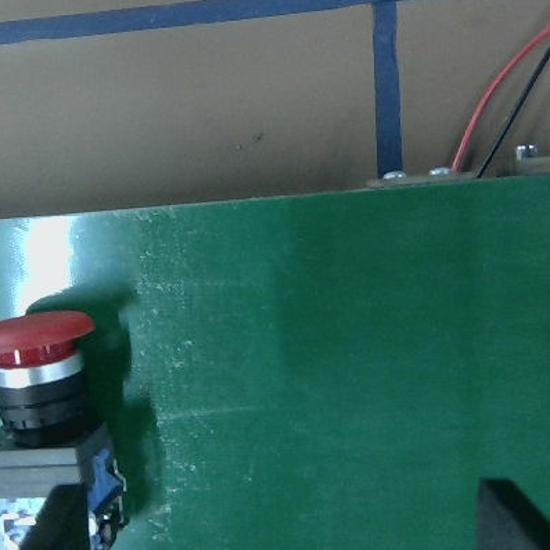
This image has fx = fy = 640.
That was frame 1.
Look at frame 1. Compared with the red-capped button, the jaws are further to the right in the image.
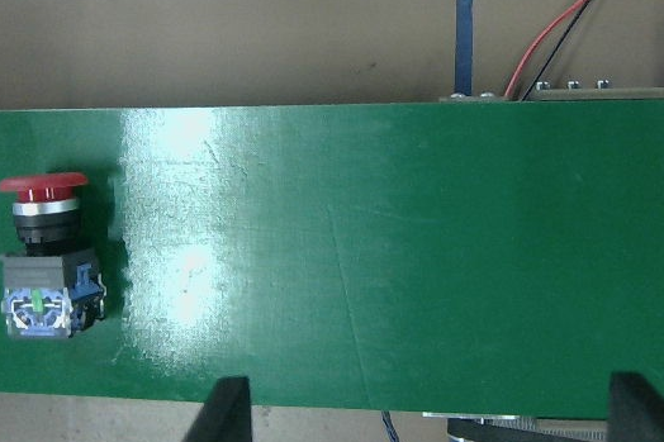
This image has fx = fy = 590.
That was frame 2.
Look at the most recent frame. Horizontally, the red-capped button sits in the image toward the left.
